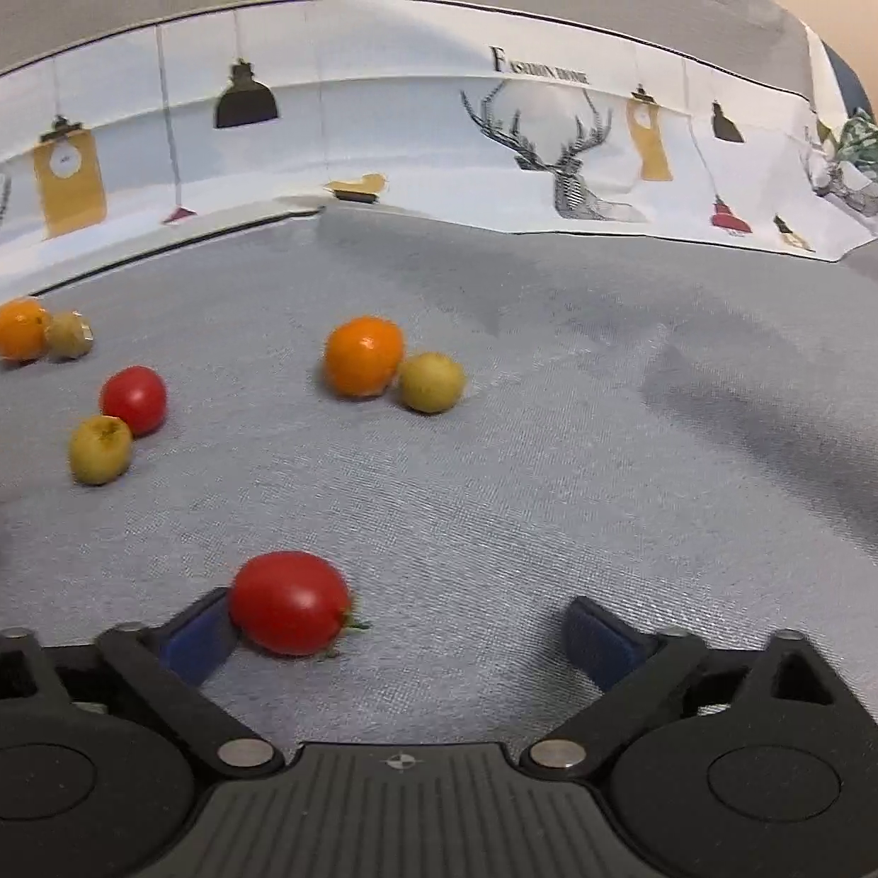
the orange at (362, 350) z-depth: 21.5 centimeters
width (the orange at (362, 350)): 3.3 centimeters
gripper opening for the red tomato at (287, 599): 2.9 centimeters
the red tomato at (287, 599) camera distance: 11.8 centimeters
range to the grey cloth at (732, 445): 19.9 centimeters
